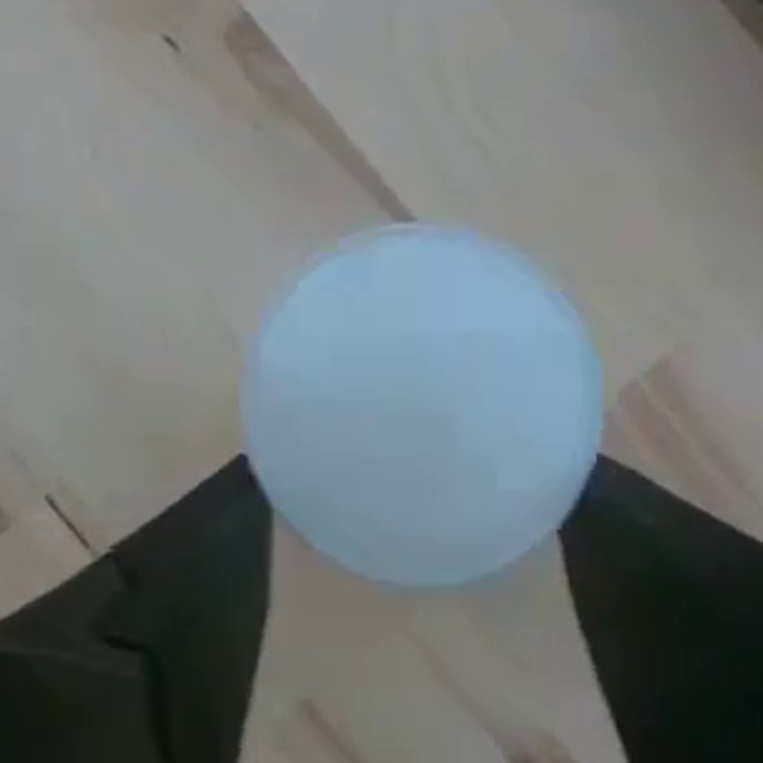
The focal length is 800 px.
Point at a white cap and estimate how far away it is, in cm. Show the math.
Pixel: (423, 374)
Edge pixels: (304, 534), (543, 277)
Apparent size = √((543 − 304)² + (534 − 277)²) = 351 px
Real size ≈ 4.1 cm
Distance = focal length × real size / apparent size = 800 × 4.1 / 351 = 9.3 cm
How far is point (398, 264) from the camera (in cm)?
9.3
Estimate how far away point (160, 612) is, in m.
0.063
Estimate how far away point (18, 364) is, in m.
0.162
